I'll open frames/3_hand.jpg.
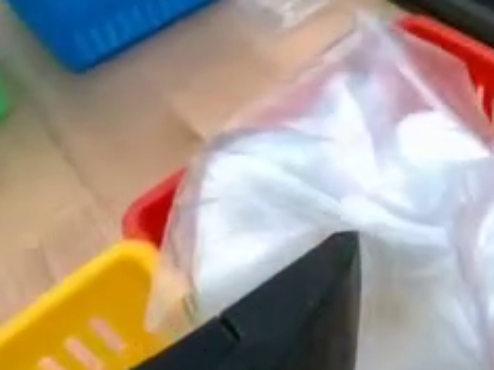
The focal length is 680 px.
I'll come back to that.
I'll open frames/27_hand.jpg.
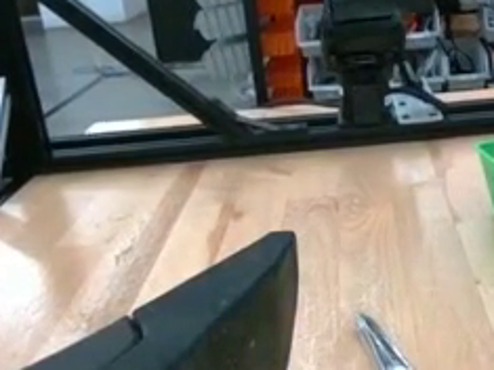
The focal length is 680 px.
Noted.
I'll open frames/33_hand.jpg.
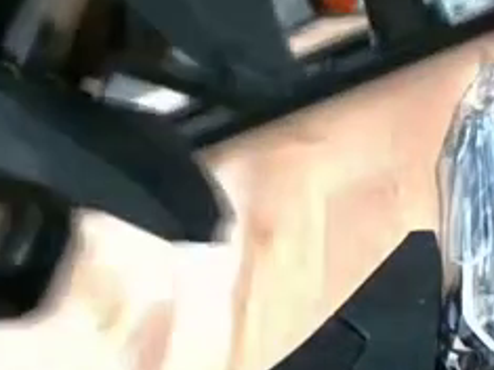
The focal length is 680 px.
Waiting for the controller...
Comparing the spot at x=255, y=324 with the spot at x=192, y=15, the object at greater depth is the spot at x=255, y=324.
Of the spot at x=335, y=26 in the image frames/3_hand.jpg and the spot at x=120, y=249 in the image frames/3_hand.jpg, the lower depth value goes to the spot at x=120, y=249 in the image frames/3_hand.jpg.
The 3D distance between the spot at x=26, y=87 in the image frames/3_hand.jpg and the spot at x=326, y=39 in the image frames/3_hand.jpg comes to 14.4 cm.
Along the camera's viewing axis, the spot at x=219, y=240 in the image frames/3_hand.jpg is 14.5 cm out.
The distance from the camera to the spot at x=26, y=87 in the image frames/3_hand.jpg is 34.8 cm.
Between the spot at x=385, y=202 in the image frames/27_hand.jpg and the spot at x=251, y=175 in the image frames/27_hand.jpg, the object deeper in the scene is the spot at x=251, y=175 in the image frames/27_hand.jpg.
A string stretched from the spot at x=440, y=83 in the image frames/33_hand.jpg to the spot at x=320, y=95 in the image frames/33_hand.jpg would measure 10.5 cm.
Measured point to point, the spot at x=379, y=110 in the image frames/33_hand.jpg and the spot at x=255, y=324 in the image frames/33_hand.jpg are 19.4 cm apart.
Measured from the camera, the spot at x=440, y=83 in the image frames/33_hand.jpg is 47.1 cm away.
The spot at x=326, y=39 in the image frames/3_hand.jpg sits 31.0 cm from the camera.
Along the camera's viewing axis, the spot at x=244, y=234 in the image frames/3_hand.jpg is 14.5 cm out.
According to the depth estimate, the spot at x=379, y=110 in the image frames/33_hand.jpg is 48.6 cm from the camera.
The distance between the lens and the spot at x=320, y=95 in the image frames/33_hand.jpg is 54.0 cm.
